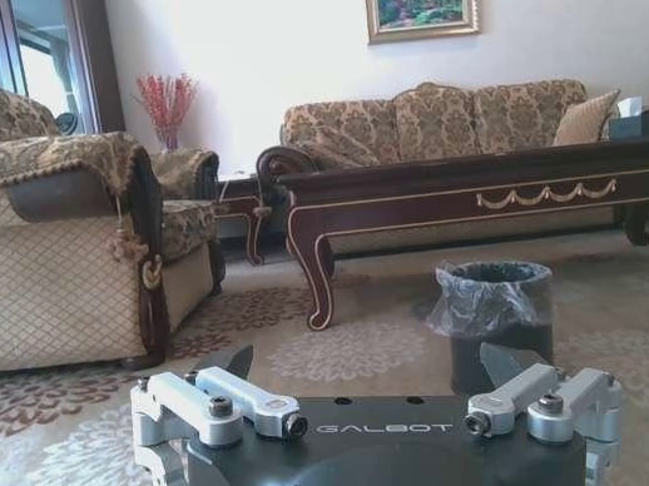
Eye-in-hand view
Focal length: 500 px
- From where this photo was taken, how far away is the spot at [33, 90]? Answer in feet. Just the number.
= 10.4
- Compute the depth of the spot at [451, 207] in camera coordinates. Answer in feet. Just the number.
= 5.1
- Taking 20 ft as the threshold, is the spot at [113, 114] beyond it from the camera?
= No.
- Tell me the distance from the viewpoint to the spot at [584, 44]. Answer in feet. Just the number.
= 11.2
- Estimate depth: the spot at [105, 370]. Answer in feet. Just the number.
= 4.8
